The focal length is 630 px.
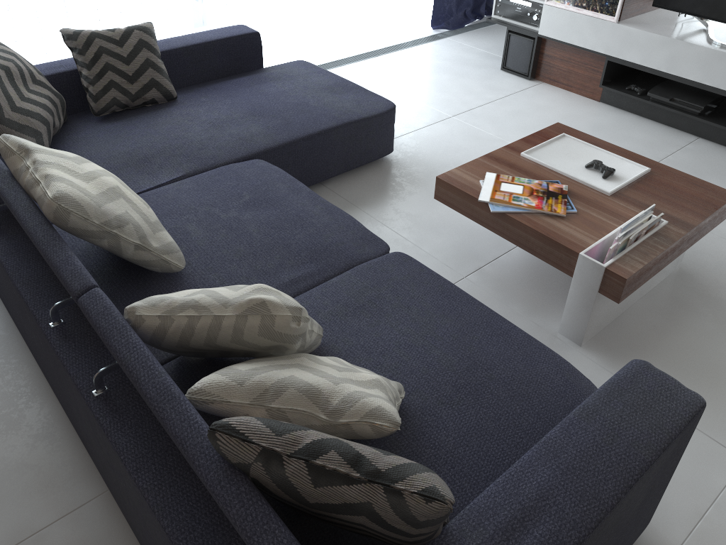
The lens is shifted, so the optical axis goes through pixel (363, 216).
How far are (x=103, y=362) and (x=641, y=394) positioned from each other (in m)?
1.19

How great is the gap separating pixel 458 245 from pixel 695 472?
117 centimetres

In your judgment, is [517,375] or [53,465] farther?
[53,465]

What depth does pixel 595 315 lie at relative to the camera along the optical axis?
209 cm

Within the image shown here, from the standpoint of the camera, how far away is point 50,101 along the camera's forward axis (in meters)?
2.53

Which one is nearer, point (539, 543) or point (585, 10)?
point (539, 543)

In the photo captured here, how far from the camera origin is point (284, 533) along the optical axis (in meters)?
0.94

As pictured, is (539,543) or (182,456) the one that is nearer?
(539,543)

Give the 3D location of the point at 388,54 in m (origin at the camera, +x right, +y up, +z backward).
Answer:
(0.18, 1.19, -4.58)

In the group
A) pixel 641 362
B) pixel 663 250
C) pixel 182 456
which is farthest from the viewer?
pixel 663 250

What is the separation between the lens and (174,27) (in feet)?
12.2

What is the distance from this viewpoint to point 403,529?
0.96 meters

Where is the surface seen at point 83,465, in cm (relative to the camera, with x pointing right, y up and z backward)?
(-76, -68, -171)

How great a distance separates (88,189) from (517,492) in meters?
1.29

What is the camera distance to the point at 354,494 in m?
0.95

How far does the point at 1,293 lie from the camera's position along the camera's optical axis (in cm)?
210

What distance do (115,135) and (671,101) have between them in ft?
9.63

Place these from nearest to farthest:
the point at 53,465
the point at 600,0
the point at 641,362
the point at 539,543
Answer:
the point at 539,543 < the point at 641,362 < the point at 53,465 < the point at 600,0

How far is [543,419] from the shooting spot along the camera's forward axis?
1.50 m

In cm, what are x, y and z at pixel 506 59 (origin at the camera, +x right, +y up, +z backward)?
(99, 108, -431)

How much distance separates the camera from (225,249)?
2.01 metres

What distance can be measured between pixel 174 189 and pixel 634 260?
1619 mm

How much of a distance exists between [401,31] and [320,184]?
2386 millimetres
